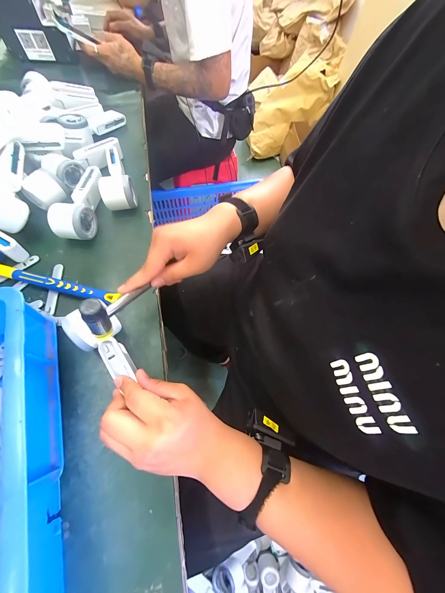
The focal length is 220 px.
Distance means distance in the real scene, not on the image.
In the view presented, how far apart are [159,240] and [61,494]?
320 millimetres

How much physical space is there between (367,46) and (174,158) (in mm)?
1291

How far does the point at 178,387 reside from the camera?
275 mm

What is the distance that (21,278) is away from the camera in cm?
34.1

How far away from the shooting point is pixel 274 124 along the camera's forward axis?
157.3 cm

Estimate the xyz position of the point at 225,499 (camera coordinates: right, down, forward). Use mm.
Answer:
(4, 225, 239)

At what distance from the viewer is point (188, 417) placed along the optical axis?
23.0cm

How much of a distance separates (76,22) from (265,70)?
183.1 centimetres

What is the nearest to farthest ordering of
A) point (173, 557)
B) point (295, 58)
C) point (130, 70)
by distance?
point (173, 557) < point (130, 70) < point (295, 58)

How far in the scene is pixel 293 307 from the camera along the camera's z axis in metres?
0.288

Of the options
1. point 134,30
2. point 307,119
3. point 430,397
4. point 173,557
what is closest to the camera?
point 430,397

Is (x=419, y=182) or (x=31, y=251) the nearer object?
(x=419, y=182)

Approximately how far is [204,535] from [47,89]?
0.999 m

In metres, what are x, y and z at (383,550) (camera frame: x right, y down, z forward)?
(0.153, 0.241, 0.204)

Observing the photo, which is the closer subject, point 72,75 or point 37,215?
point 37,215

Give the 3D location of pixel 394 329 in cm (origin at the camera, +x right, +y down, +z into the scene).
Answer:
(14.0, 2.7, 17.5)

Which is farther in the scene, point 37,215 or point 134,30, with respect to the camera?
point 134,30

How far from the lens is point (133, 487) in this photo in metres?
0.256

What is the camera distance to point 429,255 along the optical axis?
16.3cm

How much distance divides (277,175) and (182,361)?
87.2 cm

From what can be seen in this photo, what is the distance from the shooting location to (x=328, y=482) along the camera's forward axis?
250 mm

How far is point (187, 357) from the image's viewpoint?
1036 mm

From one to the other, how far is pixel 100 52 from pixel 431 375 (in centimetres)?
100.1
